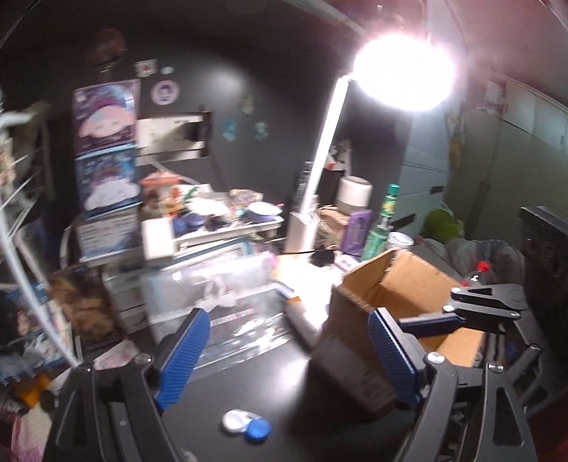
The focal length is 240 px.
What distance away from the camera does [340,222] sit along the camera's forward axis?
24.12 inches

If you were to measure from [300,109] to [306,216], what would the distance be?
0.29 metres

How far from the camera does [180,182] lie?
442 mm

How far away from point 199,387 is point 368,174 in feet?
2.17

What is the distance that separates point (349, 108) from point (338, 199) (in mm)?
290

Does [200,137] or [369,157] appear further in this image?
[369,157]

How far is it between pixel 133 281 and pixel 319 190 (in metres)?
0.54

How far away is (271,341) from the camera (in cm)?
36.2

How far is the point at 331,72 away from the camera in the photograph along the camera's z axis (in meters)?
0.55

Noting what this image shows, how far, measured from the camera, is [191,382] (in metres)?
0.27

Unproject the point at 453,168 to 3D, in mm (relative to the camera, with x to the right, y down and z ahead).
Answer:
(1913, -746, 2085)

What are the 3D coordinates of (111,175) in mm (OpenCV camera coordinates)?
(-227, -78, 242)

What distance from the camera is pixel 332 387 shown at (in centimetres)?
29.6

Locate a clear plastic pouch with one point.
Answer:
(236, 324)

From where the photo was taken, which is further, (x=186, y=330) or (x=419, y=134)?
(x=419, y=134)

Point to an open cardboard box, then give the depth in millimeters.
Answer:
[409, 289], 333 millimeters

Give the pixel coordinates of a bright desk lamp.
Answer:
[405,71]

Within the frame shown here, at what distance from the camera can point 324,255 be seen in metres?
0.56

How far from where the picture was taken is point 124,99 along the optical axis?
0.21 meters

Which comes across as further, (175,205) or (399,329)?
(175,205)
